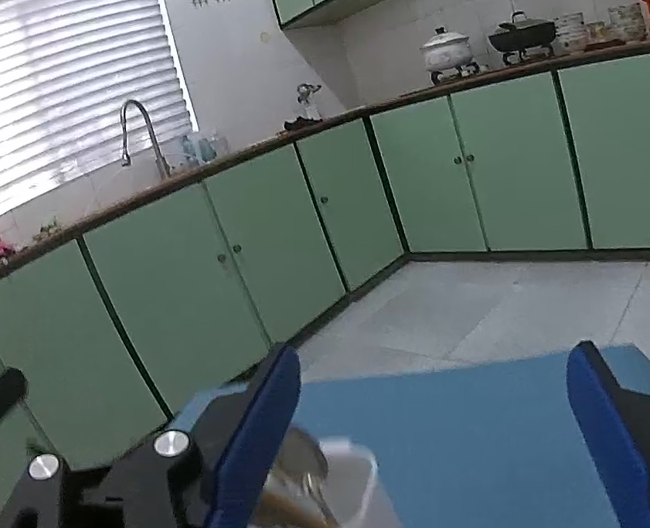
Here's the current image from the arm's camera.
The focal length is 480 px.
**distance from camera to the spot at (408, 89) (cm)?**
That's 248.0 cm.

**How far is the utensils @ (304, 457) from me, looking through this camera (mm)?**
Its depth is about 269 mm.

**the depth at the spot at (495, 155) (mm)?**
Depth: 1706 mm.

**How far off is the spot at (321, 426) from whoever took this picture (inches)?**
Maybe 19.7 in.

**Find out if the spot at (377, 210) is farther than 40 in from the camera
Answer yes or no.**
Yes

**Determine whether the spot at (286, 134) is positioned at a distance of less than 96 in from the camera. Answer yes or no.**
Yes

